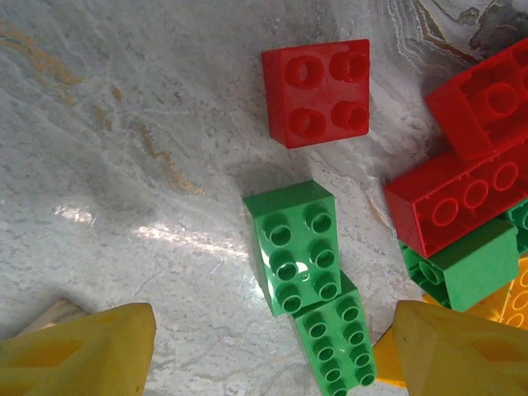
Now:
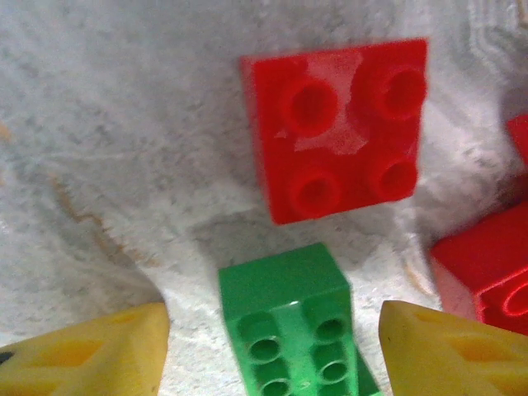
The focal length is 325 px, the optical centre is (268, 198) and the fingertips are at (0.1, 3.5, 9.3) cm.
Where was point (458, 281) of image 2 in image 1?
[402, 200]
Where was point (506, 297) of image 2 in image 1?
[434, 210]
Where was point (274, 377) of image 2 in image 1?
[285, 261]
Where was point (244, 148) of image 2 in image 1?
[263, 110]
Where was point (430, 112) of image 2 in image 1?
[377, 90]
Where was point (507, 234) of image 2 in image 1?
[432, 170]
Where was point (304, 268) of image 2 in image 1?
[302, 191]
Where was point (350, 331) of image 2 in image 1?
[335, 230]
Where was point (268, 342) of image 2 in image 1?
[282, 236]
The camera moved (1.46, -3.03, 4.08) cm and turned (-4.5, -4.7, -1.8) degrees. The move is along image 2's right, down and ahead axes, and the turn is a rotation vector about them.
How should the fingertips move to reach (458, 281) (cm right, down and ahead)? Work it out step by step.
In image 1: (402, 200)
Lens distortion: small
Without the rotation = (402, 200) rotated by (4.5, 4.7, 1.8) degrees = (435, 179)
Disparity in y = 179 - 281 = -102 px
Pixels from centre = 179 - 198 = -19 px
Depth = (focal length · move down - pixels from centre · move ahead) / disparity = (325 · (-3.03) - (-19) · 4.08) / (-102) = (-984.75 - (-77.52)) / (-102) = -907.23 / (-102) = 8.9 cm
Right of the camera = (x - centre x) · depth / focal length = (458 - 268) · 8.9 / 325 = 5.2 cm
Down from the camera = (y - centre y) · depth / focal length = (281 - 198) · 8.9 / 325 = 2.3 cm
Offset = (right, down, depth) - fingertips = (5.2, 2.3, 8.9) - (0.1, 3.5, 9.3) = (5.1, -1.2, -0.4) cm
Between the fingers? no
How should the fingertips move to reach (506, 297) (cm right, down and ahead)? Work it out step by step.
In image 1: (434, 210)
Lens distortion: small
Without the rotation = (434, 210) rotated by (4.5, 4.7, 1.8) degrees = (469, 190)
Disparity in y = 190 - 297 = -107 px
Pixels from centre = 190 - 198 = -8 px
Depth = (focal length · move down - pixels from centre · move ahead) / disparity = (325 · (-3.03) - (-8) · 4.08) / (-107) = (-984.75 - (-32.64)) / (-107) = -952.11 / (-107) = 8.9 cm
Right of the camera = (x - centre x) · depth / focal length = (506 - 268) · 8.9 / 325 = 6.5 cm
Down from the camera = (y - centre y) · depth / focal length = (297 - 198) · 8.9 / 325 = 2.7 cm
Offset = (right, down, depth) - fingertips = (6.5, 2.7, 8.9) - (0.1, 3.5, 9.3) = (6.4, -0.8, -0.4) cm
Between the fingers? no
